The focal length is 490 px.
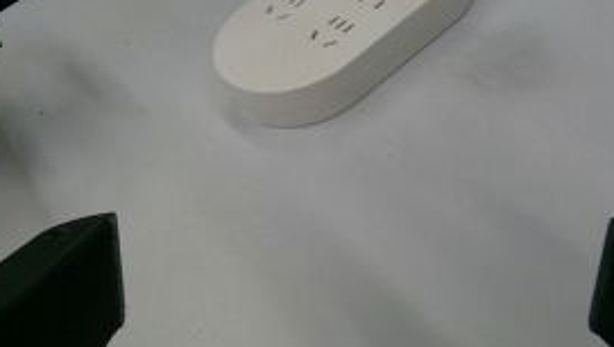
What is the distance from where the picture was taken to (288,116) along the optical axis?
27.7cm

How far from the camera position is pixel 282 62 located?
274 millimetres

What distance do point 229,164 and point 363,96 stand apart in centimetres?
8.5

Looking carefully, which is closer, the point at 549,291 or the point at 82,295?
the point at 82,295

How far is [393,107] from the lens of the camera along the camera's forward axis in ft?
0.899

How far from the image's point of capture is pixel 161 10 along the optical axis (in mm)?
401

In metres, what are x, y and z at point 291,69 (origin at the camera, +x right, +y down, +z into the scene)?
(-0.009, -0.056, 0.269)

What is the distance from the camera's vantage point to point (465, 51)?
0.932ft

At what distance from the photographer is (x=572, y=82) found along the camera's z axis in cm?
25.0

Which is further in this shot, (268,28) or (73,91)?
(73,91)

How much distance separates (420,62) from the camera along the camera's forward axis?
0.946 feet

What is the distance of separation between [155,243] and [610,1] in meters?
0.283

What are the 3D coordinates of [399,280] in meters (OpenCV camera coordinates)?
(0.041, 0.047, 0.214)

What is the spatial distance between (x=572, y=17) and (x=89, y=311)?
29.1 centimetres

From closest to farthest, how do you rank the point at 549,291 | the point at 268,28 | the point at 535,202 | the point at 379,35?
1. the point at 549,291
2. the point at 535,202
3. the point at 379,35
4. the point at 268,28

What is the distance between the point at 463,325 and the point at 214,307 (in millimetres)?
113

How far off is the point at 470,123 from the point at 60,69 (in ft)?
1.039

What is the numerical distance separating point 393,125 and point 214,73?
0.135m

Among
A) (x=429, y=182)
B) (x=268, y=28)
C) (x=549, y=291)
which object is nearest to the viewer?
(x=549, y=291)

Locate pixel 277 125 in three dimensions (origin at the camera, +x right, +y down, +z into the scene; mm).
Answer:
(-17, -27, 285)

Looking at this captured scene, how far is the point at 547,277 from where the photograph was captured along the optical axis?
0.647 ft

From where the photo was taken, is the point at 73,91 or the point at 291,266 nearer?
the point at 291,266

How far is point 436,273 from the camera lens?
21.1 cm
